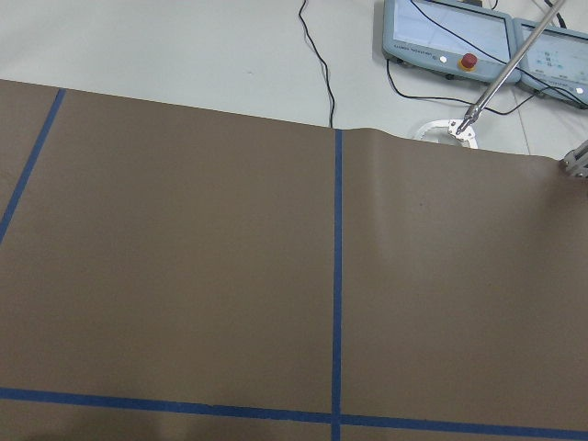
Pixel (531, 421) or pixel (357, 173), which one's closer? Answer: pixel (531, 421)
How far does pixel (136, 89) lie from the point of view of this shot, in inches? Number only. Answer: 29
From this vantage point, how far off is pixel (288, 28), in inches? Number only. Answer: 35
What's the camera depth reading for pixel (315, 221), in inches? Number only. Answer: 22
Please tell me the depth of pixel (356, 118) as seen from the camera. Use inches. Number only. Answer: 31
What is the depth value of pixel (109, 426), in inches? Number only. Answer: 17
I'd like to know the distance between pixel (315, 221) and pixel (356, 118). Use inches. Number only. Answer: 12
